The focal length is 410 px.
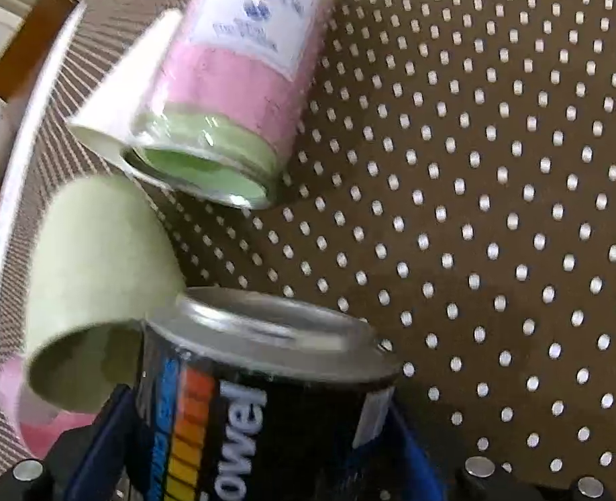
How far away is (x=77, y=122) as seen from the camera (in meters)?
0.187

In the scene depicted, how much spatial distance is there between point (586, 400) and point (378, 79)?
0.496 feet

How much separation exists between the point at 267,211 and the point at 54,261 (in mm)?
98

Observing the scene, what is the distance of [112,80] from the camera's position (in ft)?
0.646

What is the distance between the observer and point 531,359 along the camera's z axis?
0.111 m

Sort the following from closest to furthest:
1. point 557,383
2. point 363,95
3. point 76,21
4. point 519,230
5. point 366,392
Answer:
1. point 366,392
2. point 557,383
3. point 519,230
4. point 363,95
5. point 76,21

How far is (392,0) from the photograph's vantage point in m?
0.182

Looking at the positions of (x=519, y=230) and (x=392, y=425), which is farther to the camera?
(x=519, y=230)

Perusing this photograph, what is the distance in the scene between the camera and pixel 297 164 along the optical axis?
18.4cm

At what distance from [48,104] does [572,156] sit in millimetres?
609

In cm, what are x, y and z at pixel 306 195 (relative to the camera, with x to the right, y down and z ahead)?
(0.0, -2.4, 17.9)

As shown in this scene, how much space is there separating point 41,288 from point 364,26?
0.194 m

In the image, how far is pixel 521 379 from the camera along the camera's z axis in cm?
11.1

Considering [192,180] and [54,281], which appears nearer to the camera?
[54,281]

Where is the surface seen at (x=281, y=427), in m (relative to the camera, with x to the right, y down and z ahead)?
(-0.004, 0.032, 0.071)

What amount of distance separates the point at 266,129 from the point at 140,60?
10.1cm

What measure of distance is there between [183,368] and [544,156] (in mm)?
130

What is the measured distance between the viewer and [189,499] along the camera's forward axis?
0.235ft

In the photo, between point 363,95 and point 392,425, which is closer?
point 392,425

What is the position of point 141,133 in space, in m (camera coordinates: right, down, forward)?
(-0.063, -0.046, 0.148)

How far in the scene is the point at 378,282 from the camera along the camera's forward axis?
0.484 ft

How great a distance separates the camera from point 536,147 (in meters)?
0.127

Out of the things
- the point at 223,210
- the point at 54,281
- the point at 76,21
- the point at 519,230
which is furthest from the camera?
the point at 76,21
